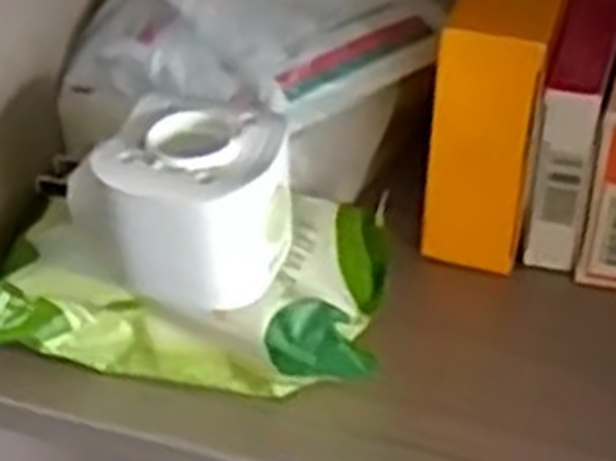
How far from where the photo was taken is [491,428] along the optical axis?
0.480m

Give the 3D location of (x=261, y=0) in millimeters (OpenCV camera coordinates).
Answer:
(-17, -84, 483)

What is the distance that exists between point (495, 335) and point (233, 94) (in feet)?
0.444

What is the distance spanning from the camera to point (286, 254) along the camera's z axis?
1.442 feet

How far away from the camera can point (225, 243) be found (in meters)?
0.407

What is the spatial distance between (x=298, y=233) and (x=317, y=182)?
6.0 cm

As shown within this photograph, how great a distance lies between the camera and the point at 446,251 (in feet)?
1.656

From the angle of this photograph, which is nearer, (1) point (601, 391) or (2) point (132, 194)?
(2) point (132, 194)

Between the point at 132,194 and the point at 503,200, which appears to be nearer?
the point at 132,194

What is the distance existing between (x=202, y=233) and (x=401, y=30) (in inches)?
5.25

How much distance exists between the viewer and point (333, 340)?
422 mm

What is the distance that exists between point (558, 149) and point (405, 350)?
0.318ft

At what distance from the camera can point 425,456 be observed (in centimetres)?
47.4

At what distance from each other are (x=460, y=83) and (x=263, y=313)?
0.356 ft

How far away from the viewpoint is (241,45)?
470 millimetres

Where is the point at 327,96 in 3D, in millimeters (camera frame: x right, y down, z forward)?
(7, -48, 476)

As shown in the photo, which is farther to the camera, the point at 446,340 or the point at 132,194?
the point at 446,340

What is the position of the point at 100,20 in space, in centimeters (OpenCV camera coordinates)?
(-7.7, -7.9, 50.0)

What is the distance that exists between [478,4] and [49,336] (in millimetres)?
188

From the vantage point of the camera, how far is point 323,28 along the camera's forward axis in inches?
18.98

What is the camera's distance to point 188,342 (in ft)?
1.463
